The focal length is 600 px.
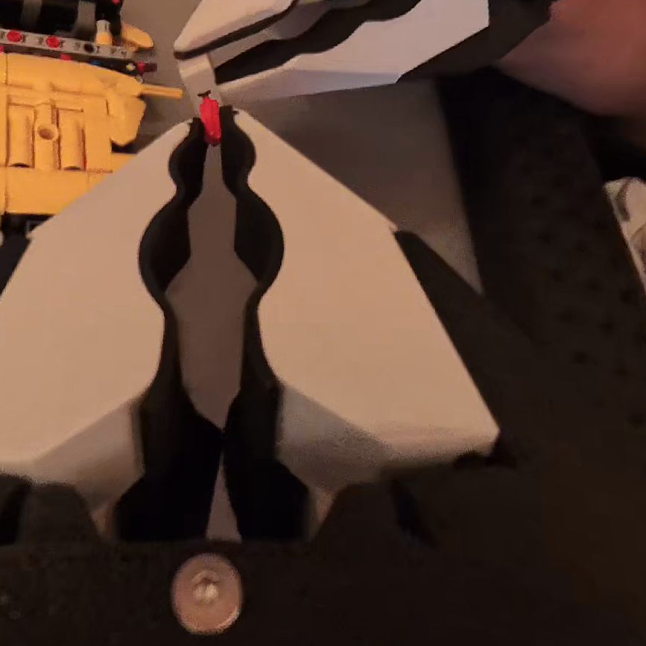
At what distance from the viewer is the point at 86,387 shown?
0.234ft

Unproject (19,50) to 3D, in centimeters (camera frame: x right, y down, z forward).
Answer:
(-12.7, -11.3, 21.8)

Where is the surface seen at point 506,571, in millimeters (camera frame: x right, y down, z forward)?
(16, 21, 65)

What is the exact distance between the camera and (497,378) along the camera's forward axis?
0.081 meters

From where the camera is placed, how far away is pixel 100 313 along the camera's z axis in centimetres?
7.9

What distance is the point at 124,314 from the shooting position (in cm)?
8.0

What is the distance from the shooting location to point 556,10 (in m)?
0.330

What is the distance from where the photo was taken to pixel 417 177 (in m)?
0.339

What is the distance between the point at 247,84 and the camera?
0.482 ft

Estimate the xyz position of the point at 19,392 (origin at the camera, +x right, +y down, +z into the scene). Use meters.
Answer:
(-0.036, 0.008, 0.070)

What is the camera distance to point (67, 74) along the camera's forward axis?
0.587ft

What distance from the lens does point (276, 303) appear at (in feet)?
0.278
